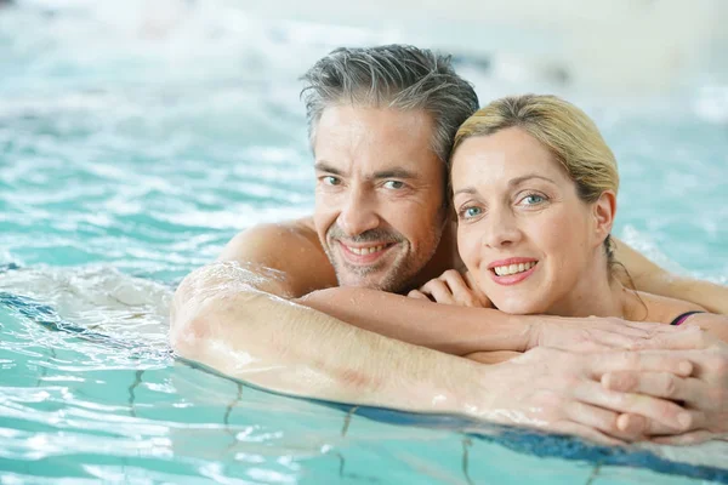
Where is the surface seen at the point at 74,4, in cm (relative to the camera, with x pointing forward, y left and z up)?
(2070, 692, 570)

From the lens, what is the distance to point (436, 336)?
10.5 ft

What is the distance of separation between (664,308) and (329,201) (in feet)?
4.76

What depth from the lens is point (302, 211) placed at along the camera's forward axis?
8.04 m

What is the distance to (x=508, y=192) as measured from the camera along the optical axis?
3111 millimetres

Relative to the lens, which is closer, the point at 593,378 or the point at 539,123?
the point at 593,378

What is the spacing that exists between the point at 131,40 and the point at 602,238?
17.9 m

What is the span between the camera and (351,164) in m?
3.64

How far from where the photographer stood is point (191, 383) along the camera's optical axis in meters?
3.08

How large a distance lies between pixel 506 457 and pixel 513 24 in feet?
69.2

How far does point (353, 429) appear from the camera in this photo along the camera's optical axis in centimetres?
276

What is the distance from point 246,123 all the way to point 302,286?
8.20 meters

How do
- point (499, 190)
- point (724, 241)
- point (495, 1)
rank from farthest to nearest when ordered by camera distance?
point (495, 1)
point (724, 241)
point (499, 190)

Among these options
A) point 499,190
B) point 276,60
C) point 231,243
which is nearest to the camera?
point 499,190

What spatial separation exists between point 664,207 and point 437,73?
18.6ft

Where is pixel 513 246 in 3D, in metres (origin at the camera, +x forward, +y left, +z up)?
(3.08, -0.53, -0.02)

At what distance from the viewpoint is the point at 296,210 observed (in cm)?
805

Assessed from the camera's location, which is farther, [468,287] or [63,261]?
[63,261]

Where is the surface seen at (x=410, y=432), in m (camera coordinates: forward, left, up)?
(2.72, -0.15, -0.60)

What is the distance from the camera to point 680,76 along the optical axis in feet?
68.9

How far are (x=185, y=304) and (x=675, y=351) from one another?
1.75m

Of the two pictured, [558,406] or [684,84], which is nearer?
[558,406]

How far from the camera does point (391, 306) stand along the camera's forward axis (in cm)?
328
